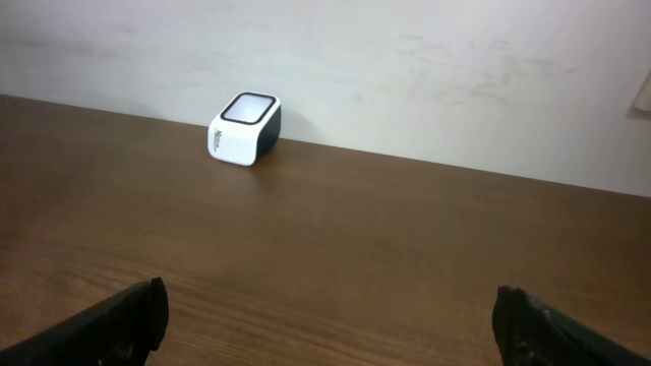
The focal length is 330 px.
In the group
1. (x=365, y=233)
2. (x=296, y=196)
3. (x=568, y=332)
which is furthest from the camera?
(x=296, y=196)

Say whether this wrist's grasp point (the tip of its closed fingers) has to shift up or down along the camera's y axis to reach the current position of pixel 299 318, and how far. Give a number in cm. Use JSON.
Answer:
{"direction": "down", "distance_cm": 8.7}

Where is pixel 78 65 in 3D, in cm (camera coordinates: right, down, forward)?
(-51.5, -24.6, 69.1)

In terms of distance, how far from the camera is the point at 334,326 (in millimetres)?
287

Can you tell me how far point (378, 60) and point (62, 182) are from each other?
0.510 metres

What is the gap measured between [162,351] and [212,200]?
0.218 m

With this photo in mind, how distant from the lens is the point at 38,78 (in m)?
0.730

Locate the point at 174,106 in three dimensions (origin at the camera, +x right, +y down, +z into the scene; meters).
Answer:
(-0.307, -0.157, 0.681)

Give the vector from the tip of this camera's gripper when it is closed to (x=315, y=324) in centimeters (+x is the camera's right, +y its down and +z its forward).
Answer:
(-0.6, 9.0, 19.3)

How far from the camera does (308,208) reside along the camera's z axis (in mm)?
447

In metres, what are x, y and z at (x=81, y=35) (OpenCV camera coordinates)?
(-0.484, -0.295, 0.657)

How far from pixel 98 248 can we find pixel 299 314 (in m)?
0.230

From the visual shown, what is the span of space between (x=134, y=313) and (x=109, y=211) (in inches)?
15.40

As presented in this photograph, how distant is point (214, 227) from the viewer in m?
0.396

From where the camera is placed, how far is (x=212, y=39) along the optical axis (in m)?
0.600

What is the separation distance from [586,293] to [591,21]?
1.232ft

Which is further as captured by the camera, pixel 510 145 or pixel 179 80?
pixel 179 80

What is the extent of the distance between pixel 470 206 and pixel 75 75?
82.5cm

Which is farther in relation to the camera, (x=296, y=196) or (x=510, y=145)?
(x=510, y=145)

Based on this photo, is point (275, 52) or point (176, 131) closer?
point (275, 52)

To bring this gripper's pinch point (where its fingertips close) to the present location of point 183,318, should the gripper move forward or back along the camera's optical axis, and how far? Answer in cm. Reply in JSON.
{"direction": "forward", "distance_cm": 18.8}

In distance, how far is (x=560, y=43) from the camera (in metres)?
0.480

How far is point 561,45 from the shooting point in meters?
0.480

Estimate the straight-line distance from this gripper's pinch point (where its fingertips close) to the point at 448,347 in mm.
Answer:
236

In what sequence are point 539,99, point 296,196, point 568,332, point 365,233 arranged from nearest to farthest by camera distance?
point 568,332 < point 365,233 < point 296,196 < point 539,99

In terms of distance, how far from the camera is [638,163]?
1.730 feet

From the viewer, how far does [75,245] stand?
1.152 ft
